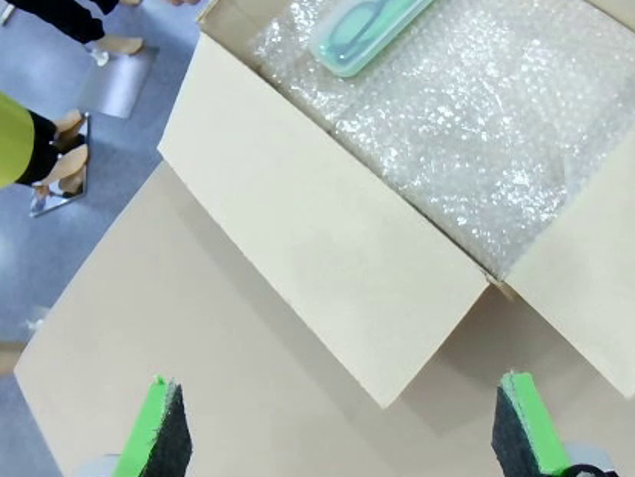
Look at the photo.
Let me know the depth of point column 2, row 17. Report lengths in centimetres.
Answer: 271.3 centimeters
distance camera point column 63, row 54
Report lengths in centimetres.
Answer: 229.0 centimeters
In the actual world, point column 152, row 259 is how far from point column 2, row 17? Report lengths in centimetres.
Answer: 300.8 centimeters
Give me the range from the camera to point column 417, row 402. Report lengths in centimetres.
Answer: 43.2 centimeters
